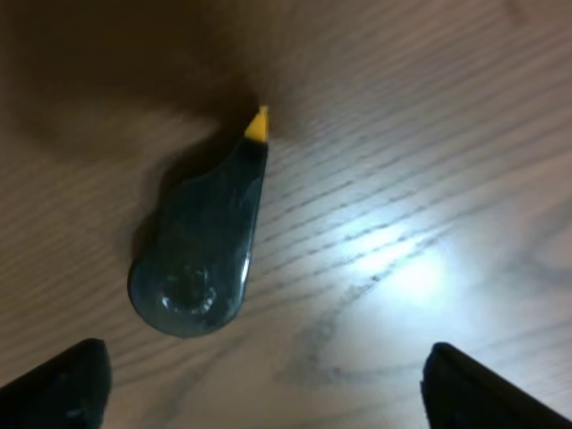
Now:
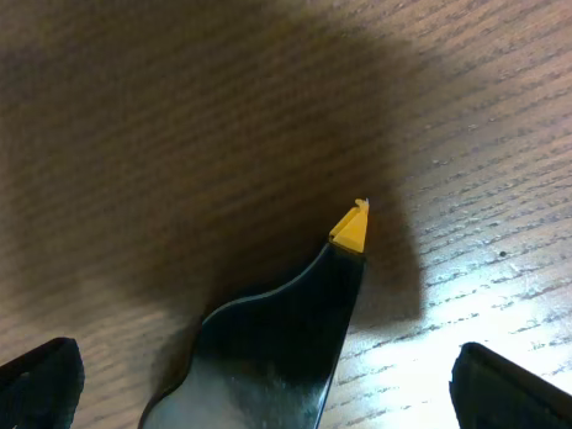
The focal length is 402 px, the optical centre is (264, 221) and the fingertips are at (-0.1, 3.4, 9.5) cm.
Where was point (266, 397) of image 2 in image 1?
[212, 247]
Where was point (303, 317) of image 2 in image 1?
[230, 189]
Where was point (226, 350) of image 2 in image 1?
[180, 215]
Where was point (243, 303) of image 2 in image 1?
[189, 184]
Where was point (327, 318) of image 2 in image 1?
[246, 186]
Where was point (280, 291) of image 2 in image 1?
[212, 173]
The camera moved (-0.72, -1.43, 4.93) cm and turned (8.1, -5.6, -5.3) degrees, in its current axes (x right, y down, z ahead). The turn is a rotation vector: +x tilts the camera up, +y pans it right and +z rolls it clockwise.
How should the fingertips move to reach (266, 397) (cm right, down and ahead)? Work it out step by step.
Same point in image 1: (212, 247)
Lens distortion: small
With the camera's turn undone = (212, 247) rotated by (-8.1, 5.6, 5.3) degrees = (246, 301)
Parallax in y = 301 - 397 = -96 px
Pixels from centre = 301 - 221 = 80 px
Depth = (focal length × move down - pixels from centre × move ahead) / parallax = (402 × (-1.43) - 80 × 4.93) / (-96) = (-574.86 - 394.4) / (-96) = -969.26 / (-96) = 10.1 cm
Right of the camera = (x - centre x) × depth / focal length = (266 - 264) × 10.1 / 402 = 0.1 cm
Down from the camera = (y - centre y) × depth / focal length = (397 - 221) × 10.1 / 402 = 4.4 cm
From the fingertips = (right, down, depth) - fingertips = (0.1, 4.4, 10.1) - (-0.1, 3.4, 9.5) = (0.2, 1.0, 0.6) cm
Between the fingers? maybe
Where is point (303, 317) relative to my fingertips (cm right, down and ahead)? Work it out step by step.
Same point in image 1: (230, 189)
Lens distortion: small
With the camera's turn undone = (230, 189) rotated by (-8.1, 5.6, 5.3) degrees = (270, 245)
Parallax in y = 245 - 317 = -72 px
Pixels from centre = 245 - 221 = 24 px
Depth = (focal length × move down - pixels from centre × move ahead) / parallax = (402 × (-1.43) - 24 × 4.93) / (-72) = (-574.86 - 118.32) / (-72) = -693.18 / (-72) = 9.6 cm
Right of the camera = (x - centre x) × depth / focal length = (303 - 264) × 9.6 / 402 = 0.9 cm
Down from the camera = (y - centre y) × depth / focal length = (317 - 221) × 9.6 / 402 = 2.3 cm
From the fingertips = (right, down, depth) - fingertips = (0.9, 2.3, 9.6) - (-0.1, 3.4, 9.5) = (1.0, -1.1, 0.1) cm
Between the fingers? maybe
